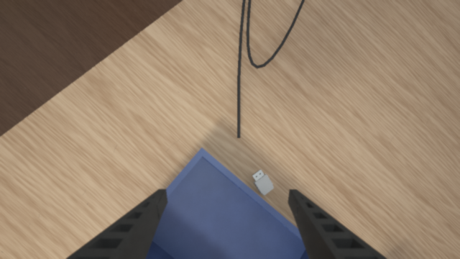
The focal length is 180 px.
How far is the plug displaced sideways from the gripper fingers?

4.4 centimetres to the right

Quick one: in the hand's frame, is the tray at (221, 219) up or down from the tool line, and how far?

9.1 centimetres down

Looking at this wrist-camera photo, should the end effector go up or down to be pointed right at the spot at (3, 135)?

Up

